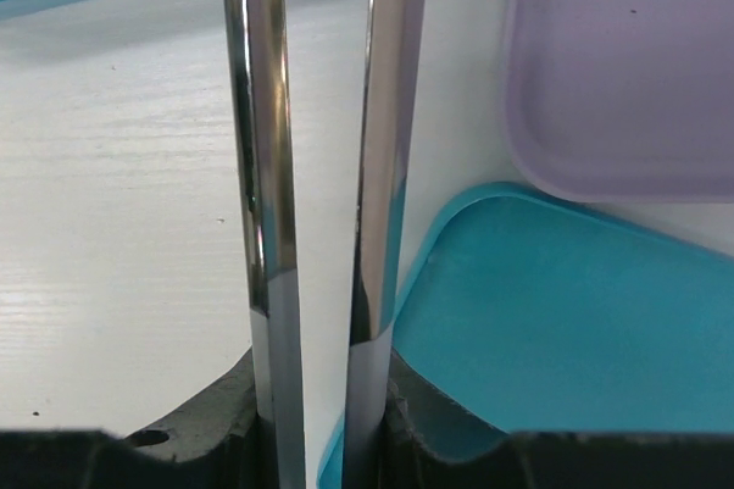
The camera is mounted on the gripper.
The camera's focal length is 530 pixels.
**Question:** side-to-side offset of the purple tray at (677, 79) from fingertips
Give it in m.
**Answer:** 0.108 right

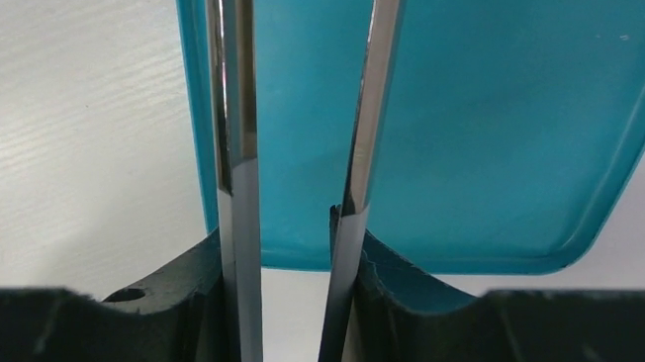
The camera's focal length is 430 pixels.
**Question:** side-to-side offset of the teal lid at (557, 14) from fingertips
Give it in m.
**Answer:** 0.099 right

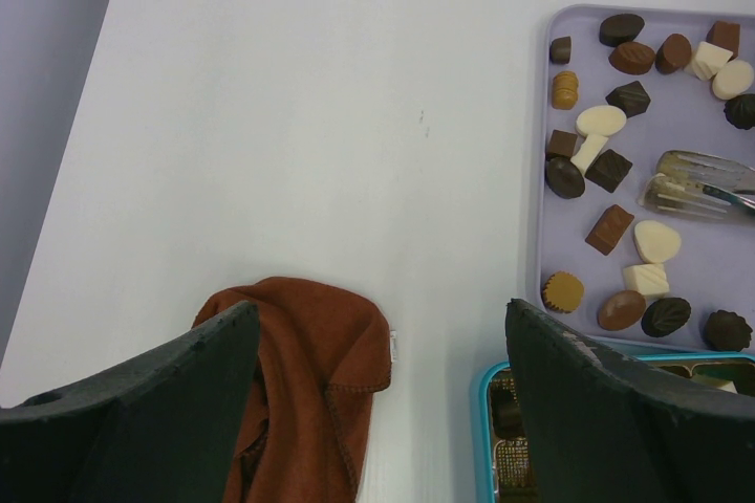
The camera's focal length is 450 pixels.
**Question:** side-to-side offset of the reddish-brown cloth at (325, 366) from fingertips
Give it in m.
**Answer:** 0.043 left

